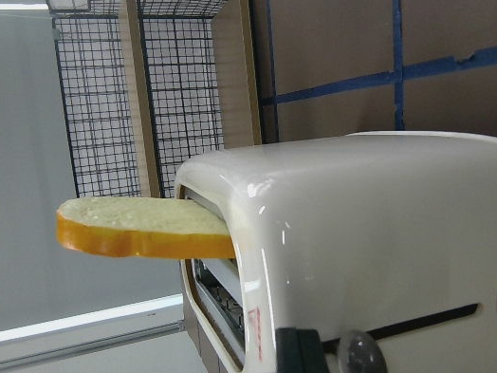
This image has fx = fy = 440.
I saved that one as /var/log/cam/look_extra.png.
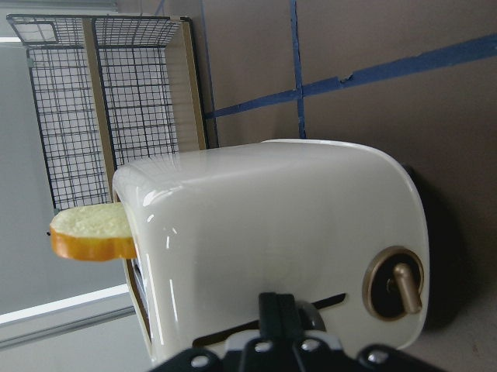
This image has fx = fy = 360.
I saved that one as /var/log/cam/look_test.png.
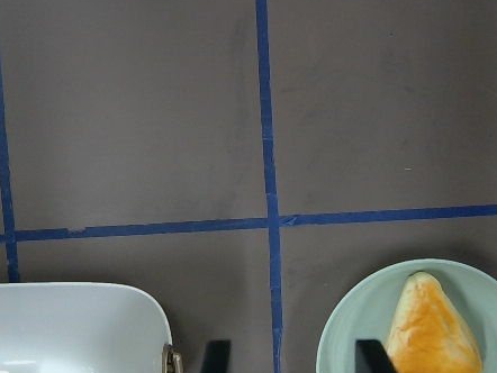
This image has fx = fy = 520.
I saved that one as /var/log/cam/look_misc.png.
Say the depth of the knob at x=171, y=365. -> 44.9 cm
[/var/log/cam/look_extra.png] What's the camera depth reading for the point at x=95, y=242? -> 21.2 cm
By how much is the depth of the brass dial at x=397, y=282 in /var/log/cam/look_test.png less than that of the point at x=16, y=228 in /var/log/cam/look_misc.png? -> 30.9 cm
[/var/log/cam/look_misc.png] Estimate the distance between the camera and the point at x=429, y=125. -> 47.0 cm
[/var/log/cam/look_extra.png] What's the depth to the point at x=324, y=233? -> 16.7 cm
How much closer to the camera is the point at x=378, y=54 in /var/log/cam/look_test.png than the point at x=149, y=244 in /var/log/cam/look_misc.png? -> 26.0 cm
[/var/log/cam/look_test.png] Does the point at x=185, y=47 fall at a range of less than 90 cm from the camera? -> yes
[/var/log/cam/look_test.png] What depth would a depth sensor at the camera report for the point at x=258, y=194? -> 17.1 cm
